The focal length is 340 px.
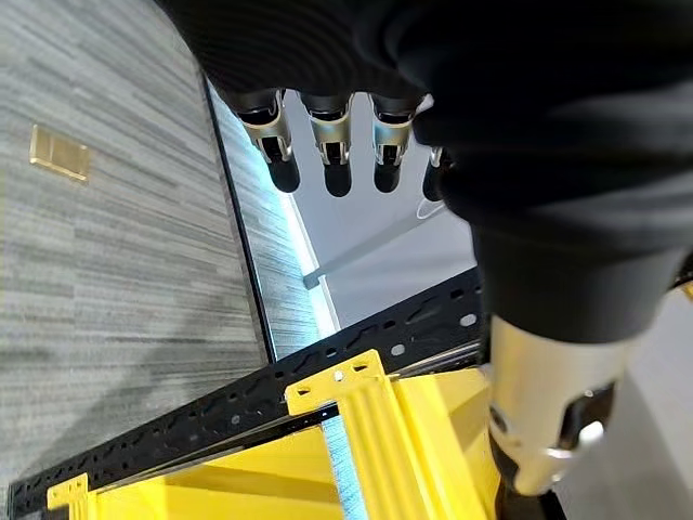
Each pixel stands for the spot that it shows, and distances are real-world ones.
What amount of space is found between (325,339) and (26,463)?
575mm

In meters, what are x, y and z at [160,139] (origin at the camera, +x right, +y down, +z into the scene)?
(-0.622, -0.452, 1.088)

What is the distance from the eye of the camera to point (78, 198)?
782 millimetres

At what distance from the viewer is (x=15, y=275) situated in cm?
61.3

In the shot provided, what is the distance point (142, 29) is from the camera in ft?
4.147

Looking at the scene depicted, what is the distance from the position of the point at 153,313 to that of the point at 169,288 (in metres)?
0.088

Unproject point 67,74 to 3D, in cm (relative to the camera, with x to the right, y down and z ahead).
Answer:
(-76.9, -55.2, 90.0)

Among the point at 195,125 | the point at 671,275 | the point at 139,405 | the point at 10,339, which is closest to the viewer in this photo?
the point at 671,275

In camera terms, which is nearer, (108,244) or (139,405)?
(139,405)

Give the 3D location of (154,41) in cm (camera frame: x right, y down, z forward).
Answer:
(-76.6, -91.0, 129.1)

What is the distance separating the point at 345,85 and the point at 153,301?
0.891 metres

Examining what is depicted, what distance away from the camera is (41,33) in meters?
0.879

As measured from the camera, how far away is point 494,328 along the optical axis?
7.0cm

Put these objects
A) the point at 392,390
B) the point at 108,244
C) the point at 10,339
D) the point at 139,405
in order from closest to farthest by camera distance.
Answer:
the point at 392,390, the point at 10,339, the point at 139,405, the point at 108,244

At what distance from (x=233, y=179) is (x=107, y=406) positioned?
900 millimetres

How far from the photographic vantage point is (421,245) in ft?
4.067

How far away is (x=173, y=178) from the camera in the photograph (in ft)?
3.482

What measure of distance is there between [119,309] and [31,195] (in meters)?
0.288

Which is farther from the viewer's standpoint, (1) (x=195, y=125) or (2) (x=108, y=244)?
(1) (x=195, y=125)

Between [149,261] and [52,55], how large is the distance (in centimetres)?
61.1

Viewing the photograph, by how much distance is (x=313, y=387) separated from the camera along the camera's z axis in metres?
0.285

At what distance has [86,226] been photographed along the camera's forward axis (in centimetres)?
77.0

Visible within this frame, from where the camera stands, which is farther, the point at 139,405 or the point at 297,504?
the point at 139,405
